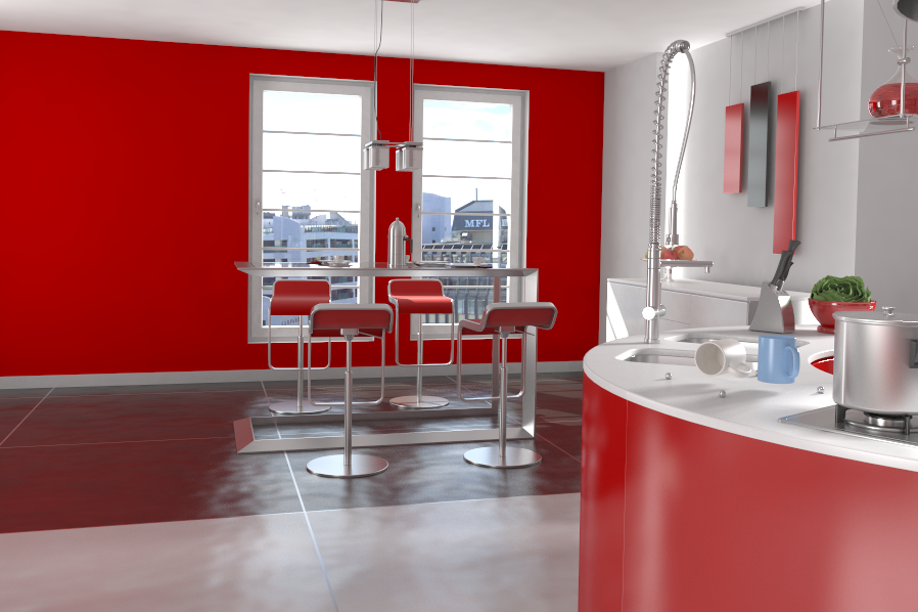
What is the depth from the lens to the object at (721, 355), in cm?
210.2
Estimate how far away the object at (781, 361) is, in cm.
202.4
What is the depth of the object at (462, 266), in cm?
530.6
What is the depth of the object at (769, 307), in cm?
323.7
